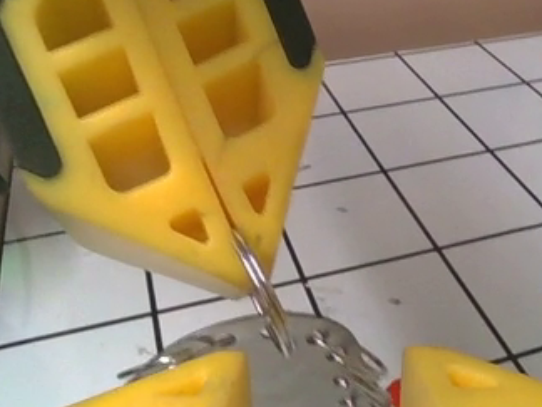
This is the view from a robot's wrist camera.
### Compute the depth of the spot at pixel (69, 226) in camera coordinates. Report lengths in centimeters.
The spot at pixel (69, 226) sits 11 centimeters from the camera.

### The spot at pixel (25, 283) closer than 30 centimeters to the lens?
no

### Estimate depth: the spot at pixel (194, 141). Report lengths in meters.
The estimated depth of the spot at pixel (194, 141) from the camera is 0.10 meters.

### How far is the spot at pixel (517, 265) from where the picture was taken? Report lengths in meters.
From where the picture was taken, the spot at pixel (517, 265) is about 0.46 meters away.

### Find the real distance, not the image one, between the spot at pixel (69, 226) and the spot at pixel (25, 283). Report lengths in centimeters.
Between the spot at pixel (69, 226) and the spot at pixel (25, 283), the distance is 38 centimeters.

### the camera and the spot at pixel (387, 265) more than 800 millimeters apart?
no

